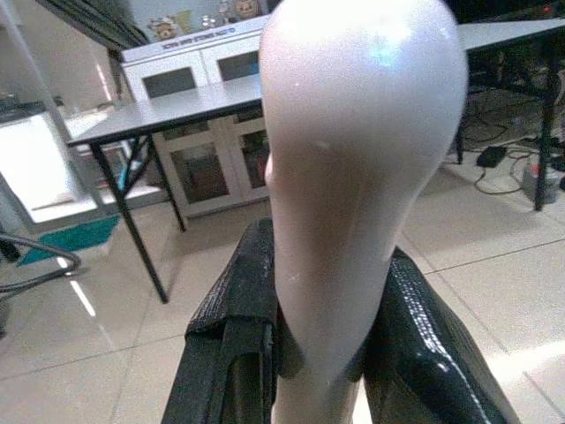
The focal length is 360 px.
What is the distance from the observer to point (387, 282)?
0.220 feet

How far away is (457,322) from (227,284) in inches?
1.66

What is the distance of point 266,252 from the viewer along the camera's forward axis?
0.221 feet

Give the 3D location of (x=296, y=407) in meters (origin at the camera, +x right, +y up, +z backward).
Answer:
(0.002, -0.041, -0.076)

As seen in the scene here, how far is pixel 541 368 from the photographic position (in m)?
0.868

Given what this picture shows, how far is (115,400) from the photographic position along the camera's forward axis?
99.3 cm

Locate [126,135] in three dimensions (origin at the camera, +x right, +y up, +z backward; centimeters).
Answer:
(-46.0, 22.0, -103.9)

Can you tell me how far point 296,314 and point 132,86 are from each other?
1.676m

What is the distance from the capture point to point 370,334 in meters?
0.066

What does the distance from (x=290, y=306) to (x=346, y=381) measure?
23mm

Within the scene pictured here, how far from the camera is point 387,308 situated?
63mm

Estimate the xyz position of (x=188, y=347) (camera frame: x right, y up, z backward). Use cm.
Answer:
(-1.6, -2.3, -6.0)

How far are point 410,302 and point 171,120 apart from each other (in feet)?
3.484

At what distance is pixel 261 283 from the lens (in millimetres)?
62

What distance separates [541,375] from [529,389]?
0.052 m

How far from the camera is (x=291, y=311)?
2.42 inches

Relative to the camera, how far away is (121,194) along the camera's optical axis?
1123mm
